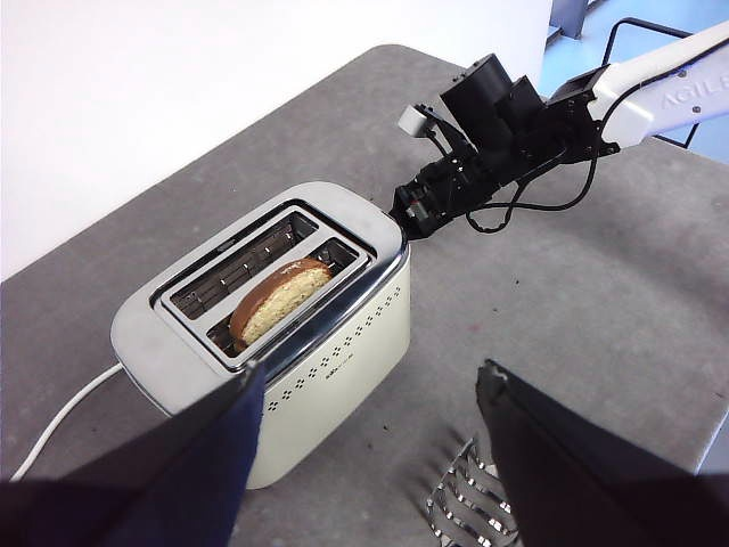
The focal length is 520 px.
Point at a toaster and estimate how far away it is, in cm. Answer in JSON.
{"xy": [325, 356], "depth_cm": 41.6}
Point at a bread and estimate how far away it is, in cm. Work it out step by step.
Pixel: (297, 279)
Endpoints: (230, 333), (319, 262)
Apparent size = sqrt((319 - 230)**2 + (333 - 262)**2) = 114 px
Actual size ~ 9.3 cm
Depth = focal length * actual size / apparent size = 520 * 9.3 / 114 = 42.4 cm
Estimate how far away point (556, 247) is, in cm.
67.7
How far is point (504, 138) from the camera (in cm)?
50.8
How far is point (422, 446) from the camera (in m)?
0.523
